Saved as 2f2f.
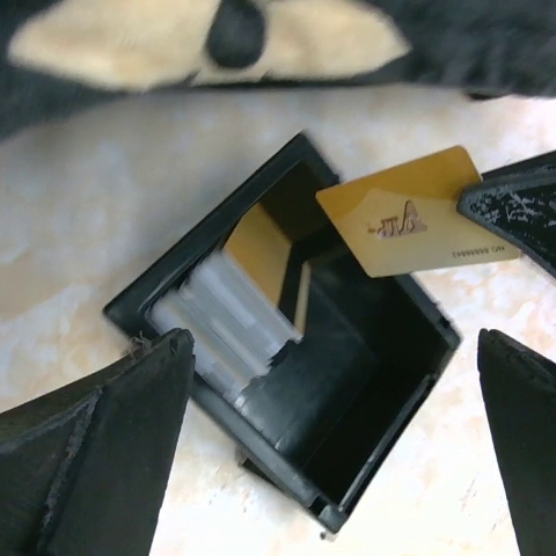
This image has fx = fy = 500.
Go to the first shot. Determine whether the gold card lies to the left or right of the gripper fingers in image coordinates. right
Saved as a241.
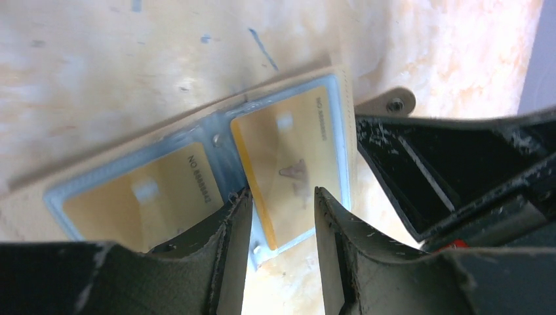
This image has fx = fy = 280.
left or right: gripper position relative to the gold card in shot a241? right
